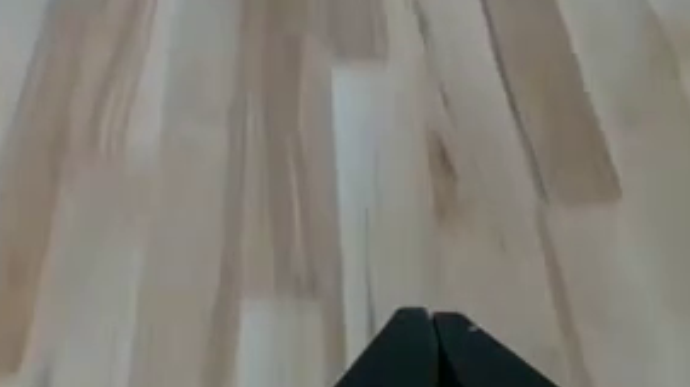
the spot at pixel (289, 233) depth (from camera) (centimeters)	35.9
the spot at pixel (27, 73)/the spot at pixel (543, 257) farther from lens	spot at pixel (27, 73)
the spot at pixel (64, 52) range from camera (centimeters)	44.3
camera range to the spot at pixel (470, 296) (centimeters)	33.4
